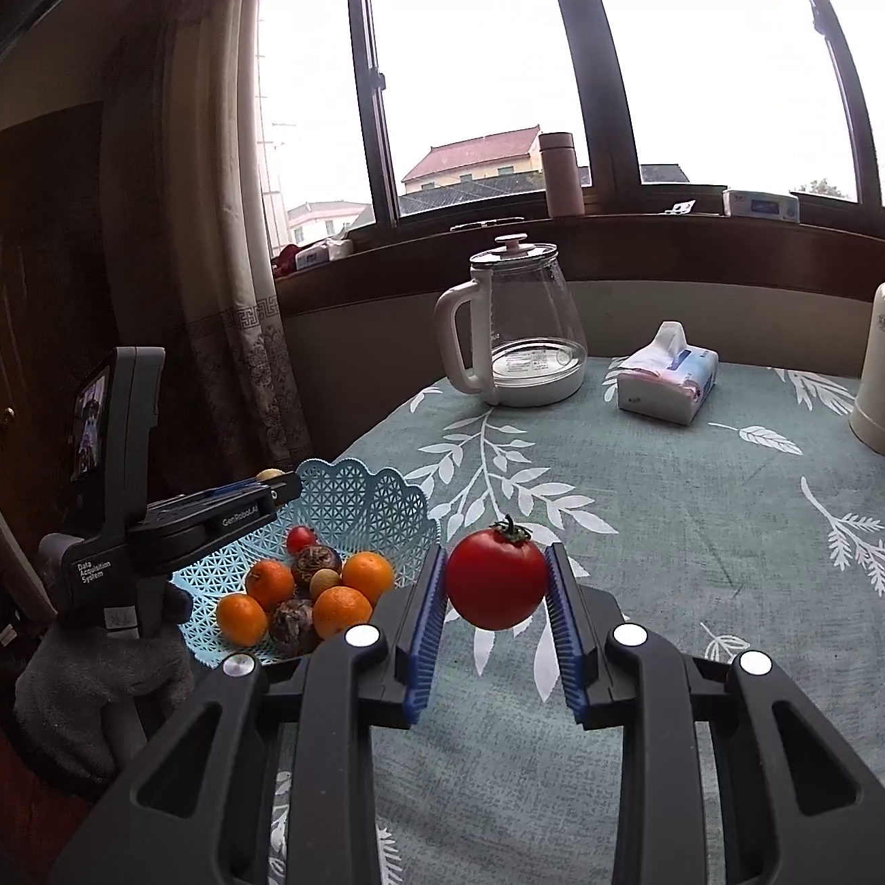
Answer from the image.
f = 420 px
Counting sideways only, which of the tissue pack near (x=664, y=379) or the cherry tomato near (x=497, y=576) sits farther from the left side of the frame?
the tissue pack
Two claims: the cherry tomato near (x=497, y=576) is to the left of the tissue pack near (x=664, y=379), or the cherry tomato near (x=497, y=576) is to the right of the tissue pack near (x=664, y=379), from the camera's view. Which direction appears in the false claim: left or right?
right
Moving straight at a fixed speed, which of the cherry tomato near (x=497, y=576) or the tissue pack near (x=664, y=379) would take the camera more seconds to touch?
the tissue pack
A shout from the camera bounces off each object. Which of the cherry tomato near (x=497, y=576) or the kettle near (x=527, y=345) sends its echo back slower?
the kettle
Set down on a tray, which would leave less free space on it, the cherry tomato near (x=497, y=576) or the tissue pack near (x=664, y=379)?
the tissue pack
